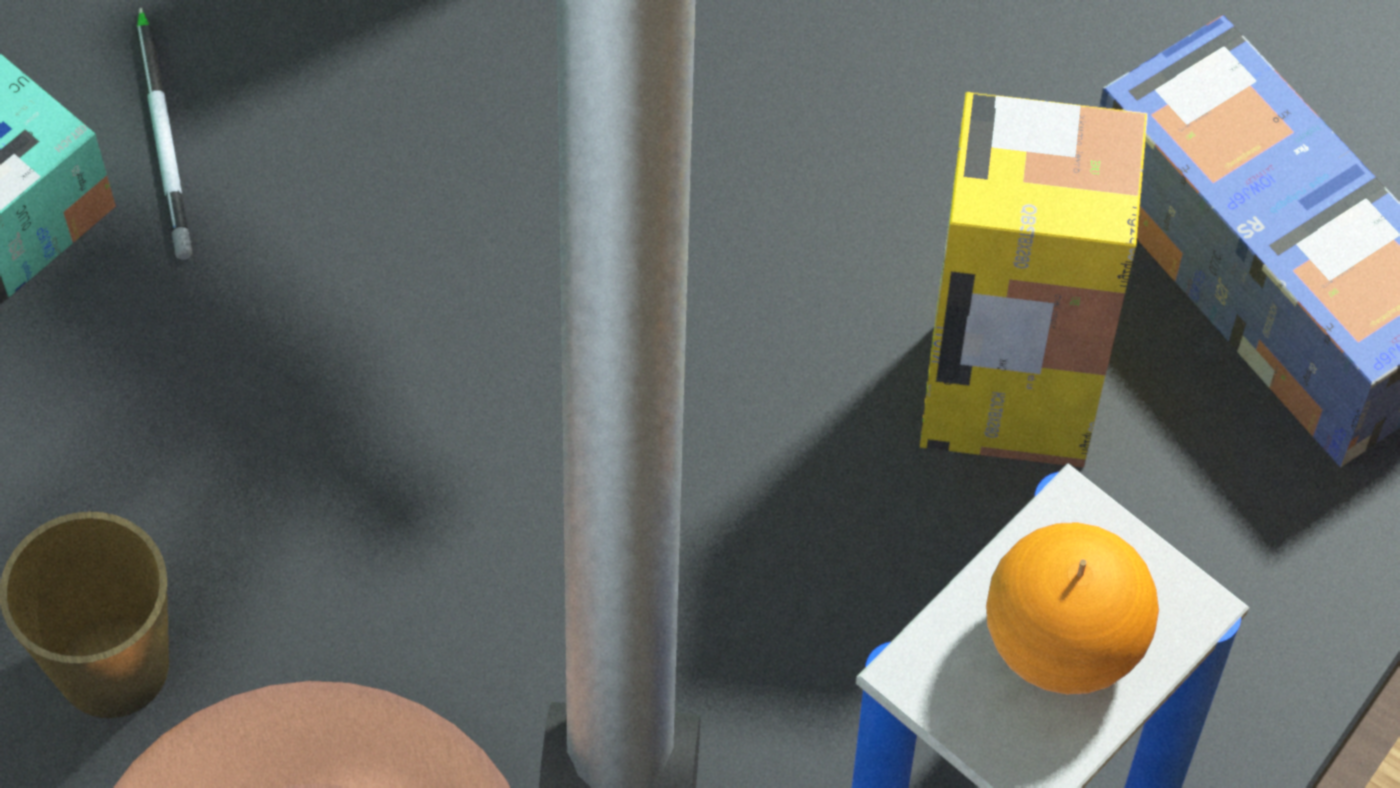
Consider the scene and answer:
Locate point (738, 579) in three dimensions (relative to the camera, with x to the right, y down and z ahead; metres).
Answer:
(0.017, 0.083, 1.502)

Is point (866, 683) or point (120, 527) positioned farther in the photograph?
point (120, 527)

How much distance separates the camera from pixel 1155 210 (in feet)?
5.096

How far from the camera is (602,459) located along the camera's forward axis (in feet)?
3.715

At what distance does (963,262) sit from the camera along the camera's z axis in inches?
54.53

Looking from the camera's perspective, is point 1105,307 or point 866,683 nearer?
point 866,683

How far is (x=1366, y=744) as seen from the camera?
7.656 feet

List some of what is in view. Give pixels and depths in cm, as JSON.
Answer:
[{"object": "box", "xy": [1032, 277], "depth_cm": 138.8}, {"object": "pen", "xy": [163, 139], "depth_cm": 160.3}]

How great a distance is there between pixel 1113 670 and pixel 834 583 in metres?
0.288

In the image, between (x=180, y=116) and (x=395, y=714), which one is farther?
(x=180, y=116)

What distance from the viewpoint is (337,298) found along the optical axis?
157.0 centimetres

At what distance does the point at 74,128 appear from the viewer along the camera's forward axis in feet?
5.044

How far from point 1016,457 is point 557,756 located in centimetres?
32.9

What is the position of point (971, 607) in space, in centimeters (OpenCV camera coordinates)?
(10.4, 8.2, 128.1)

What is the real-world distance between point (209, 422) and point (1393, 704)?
3.598 feet

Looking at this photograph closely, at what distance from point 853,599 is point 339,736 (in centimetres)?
23.6

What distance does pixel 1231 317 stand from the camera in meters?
1.544

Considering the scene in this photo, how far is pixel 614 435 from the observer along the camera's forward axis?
112.1 centimetres
